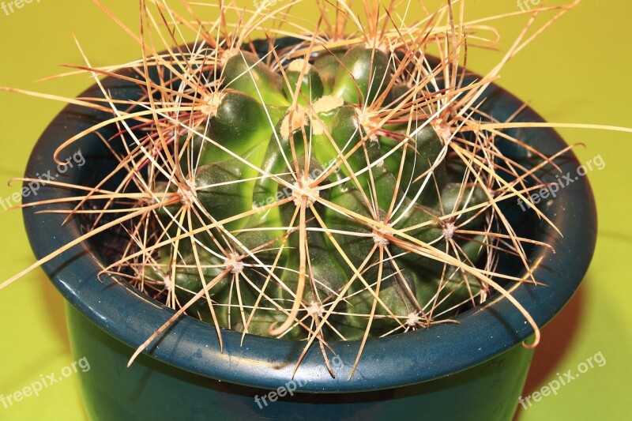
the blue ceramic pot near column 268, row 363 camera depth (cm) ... 25.1
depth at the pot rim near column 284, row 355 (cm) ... 25.2
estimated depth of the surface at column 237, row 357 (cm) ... 25.2
